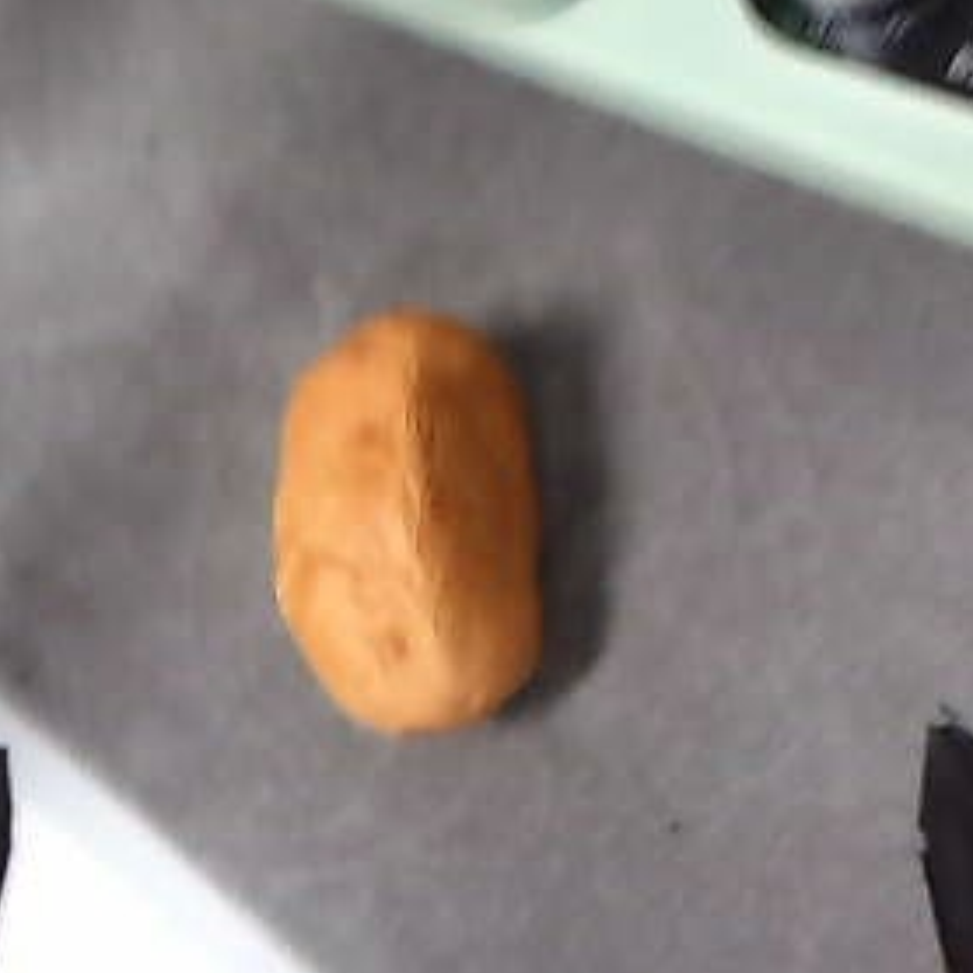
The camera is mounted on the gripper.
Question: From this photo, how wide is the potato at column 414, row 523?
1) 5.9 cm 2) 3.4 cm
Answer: 1

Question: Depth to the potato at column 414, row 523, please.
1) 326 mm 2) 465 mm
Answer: 1

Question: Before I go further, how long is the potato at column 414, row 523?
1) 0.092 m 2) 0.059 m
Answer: 1

